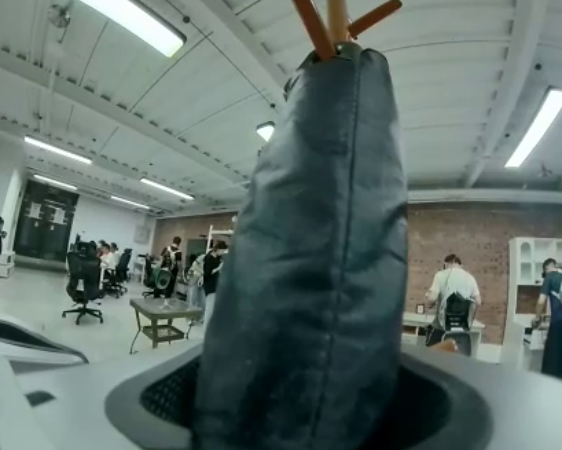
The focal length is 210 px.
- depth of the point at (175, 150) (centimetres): 263.3
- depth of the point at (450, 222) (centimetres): 248.2
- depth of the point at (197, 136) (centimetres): 257.0
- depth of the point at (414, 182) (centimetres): 288.2
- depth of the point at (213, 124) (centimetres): 230.0
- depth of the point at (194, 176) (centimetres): 381.7
